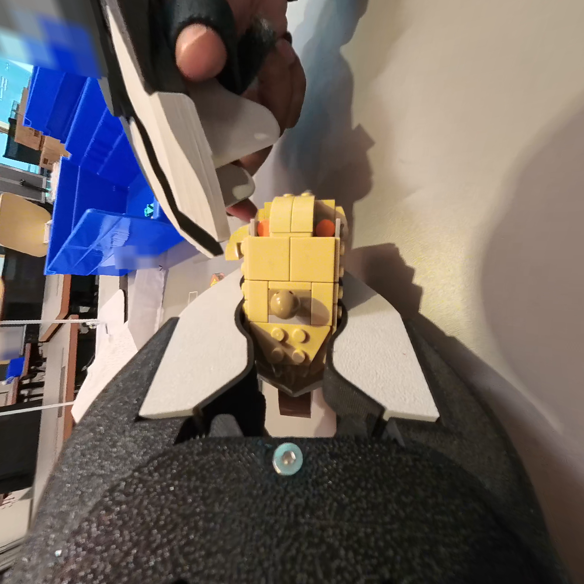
[request] Say which is nearer to the lens: the point at <127, 154> or the point at <432, 260>.
[reply] The point at <432, 260> is closer to the camera.
[request] Say which is nearer to the lens: the point at <133, 92> or the point at <337, 82>.
[reply] The point at <133, 92> is closer to the camera.
[request] Say which is nearer to the lens: the point at <10, 272> or the point at <237, 28>.
[reply] The point at <237, 28> is closer to the camera.
[request] The point at <237, 28> and the point at <432, 260>: distance?
[reply] About 15 centimetres apart.
[request] Tell me the distance from the viewpoint to the point at <468, 12>.
[reply] I'd say 13 centimetres.
[request] How far are the point at <133, 92> and the point at <127, 154> from each other?
[reply] I'd say 40 centimetres.
